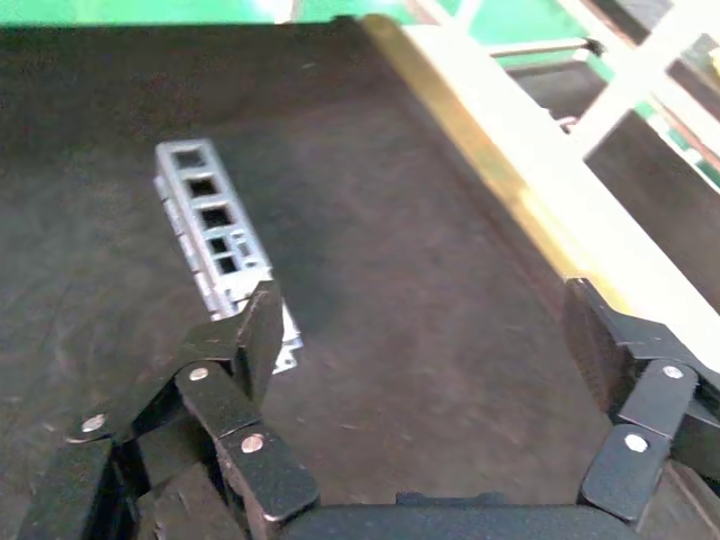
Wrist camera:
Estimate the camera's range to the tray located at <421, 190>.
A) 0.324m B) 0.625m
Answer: A
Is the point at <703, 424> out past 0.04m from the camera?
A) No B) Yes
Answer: B
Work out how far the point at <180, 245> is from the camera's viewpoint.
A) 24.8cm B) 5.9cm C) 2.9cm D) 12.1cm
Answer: A
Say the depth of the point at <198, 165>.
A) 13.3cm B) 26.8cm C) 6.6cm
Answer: B
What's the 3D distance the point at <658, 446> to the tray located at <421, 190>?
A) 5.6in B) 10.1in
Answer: B
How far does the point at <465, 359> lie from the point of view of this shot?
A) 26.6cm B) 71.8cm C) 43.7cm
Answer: A
